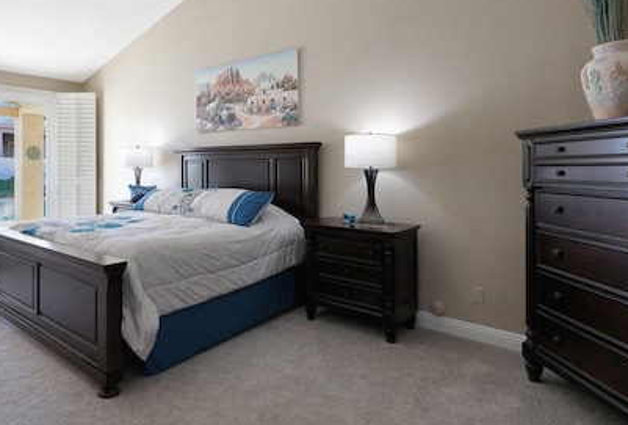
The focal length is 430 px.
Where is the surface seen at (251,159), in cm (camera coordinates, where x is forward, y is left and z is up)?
(408, 62, 52)

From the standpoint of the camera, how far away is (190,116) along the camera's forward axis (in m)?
4.66

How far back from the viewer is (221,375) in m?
2.50

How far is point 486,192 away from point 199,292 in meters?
2.03

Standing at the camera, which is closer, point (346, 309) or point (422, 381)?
point (422, 381)

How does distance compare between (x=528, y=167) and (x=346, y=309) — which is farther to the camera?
(x=346, y=309)

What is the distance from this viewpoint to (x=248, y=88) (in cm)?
415

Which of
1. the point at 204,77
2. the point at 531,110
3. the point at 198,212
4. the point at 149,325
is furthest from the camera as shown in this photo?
the point at 204,77

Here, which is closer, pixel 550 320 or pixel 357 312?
pixel 550 320

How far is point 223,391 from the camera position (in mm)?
2339

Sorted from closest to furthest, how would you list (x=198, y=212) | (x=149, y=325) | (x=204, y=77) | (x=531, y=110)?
(x=149, y=325), (x=531, y=110), (x=198, y=212), (x=204, y=77)

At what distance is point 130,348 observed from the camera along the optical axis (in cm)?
236

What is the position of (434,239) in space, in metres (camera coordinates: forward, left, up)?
(3.38, -0.85, -0.17)

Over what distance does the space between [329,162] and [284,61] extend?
1.04m

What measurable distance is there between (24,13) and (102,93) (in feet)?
5.98

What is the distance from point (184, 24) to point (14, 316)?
11.3 feet

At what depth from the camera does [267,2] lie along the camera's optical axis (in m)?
3.93

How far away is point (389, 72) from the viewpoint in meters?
3.41

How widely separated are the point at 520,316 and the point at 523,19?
1.92 m

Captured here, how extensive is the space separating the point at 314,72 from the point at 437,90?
109 cm

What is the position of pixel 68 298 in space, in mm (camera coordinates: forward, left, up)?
(2392, 1450, -507)

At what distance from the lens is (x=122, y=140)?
5444 millimetres

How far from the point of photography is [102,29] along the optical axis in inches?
182
